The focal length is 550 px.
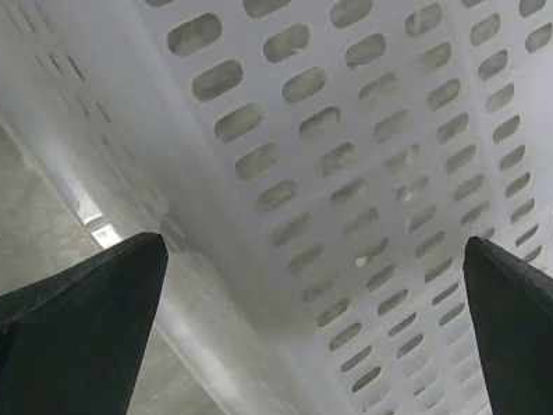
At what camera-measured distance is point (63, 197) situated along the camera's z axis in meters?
0.202

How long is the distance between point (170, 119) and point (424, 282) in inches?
3.25

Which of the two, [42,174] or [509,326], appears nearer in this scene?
[509,326]

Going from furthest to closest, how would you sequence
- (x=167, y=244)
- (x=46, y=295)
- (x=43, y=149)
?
(x=43, y=149) > (x=167, y=244) > (x=46, y=295)

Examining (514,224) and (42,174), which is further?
(42,174)

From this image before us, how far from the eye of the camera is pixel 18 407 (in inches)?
3.45

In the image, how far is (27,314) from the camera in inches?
3.68

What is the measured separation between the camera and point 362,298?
0.141 meters

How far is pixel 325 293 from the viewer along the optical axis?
0.137 m

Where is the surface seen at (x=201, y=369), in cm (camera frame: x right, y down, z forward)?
(-3.3, 7.3, 25.3)

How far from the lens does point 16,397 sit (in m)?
0.087

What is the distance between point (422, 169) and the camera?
13.5 cm

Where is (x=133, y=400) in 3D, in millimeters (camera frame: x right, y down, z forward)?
(-63, 85, 252)

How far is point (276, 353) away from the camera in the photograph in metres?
0.142

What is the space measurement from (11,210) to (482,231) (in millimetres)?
158

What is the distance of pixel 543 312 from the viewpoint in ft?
0.293

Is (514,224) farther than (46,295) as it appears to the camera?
Yes

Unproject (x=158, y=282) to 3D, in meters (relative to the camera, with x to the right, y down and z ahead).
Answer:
(-0.031, 0.020, 0.150)

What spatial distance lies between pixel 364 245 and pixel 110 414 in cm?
6.8

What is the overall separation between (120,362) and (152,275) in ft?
0.087

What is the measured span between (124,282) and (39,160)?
0.289ft

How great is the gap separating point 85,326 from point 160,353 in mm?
145

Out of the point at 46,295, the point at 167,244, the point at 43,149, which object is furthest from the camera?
the point at 43,149
